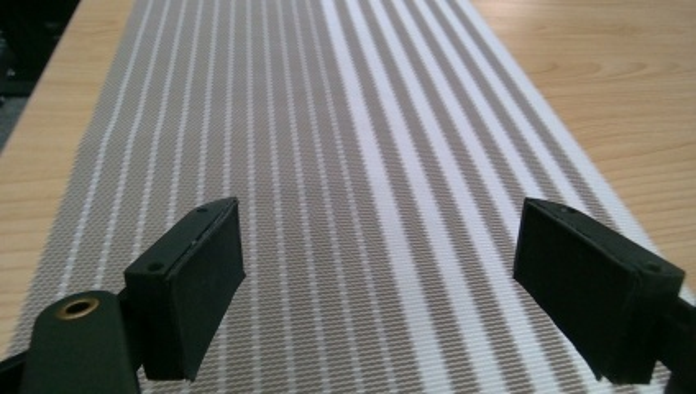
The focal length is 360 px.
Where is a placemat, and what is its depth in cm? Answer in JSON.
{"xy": [353, 112], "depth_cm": 22.7}
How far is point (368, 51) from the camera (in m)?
0.271
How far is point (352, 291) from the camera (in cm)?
15.7
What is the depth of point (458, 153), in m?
0.217
